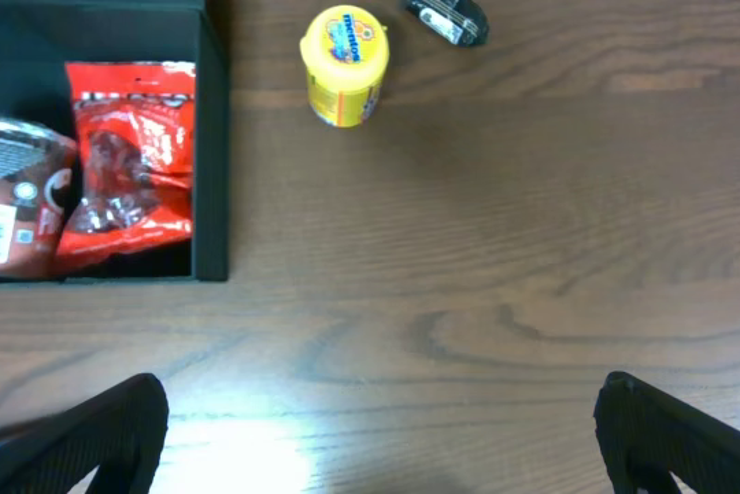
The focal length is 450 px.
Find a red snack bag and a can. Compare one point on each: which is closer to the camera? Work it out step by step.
Red snack bag: pixel (130, 96), depth ≈ 32.2 cm
Can: pixel (344, 43), depth ≈ 28.6 cm
Compare the depths: 28.6 < 32.2
Closer to the camera: can
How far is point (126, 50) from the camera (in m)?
0.32
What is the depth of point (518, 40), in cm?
40.2
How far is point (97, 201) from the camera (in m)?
0.30
